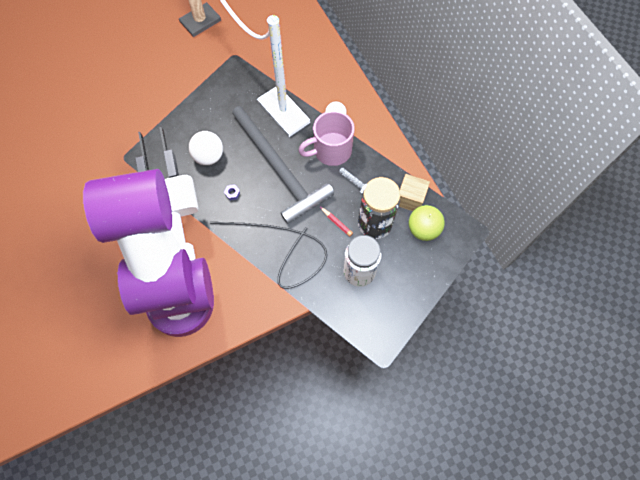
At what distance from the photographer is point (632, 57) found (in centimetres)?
198.2

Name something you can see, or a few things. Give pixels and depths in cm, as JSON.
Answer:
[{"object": "block", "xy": [412, 192], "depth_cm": 103.1}, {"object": "mug", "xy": [331, 133], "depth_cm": 113.1}]

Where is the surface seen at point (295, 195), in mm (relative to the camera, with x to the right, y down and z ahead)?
(-48, -87, 1062)

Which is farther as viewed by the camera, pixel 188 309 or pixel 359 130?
pixel 359 130

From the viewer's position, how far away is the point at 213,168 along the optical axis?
110.6 cm

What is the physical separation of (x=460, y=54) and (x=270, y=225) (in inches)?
28.34

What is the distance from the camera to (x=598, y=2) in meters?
2.08

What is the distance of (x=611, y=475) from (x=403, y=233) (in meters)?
1.00

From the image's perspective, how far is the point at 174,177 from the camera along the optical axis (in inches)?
37.86

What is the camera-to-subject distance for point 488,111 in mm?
1380

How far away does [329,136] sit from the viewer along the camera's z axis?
3.700 feet

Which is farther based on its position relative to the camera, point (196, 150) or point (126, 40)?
point (126, 40)

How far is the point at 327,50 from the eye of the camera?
47.79 inches

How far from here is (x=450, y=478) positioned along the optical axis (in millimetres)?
1474

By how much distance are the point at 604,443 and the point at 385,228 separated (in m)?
1.02

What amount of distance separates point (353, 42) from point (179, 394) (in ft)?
4.50

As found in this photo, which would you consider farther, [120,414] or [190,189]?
[120,414]

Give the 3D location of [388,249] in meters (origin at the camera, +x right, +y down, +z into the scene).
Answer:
(0.132, 0.018, 1.041)
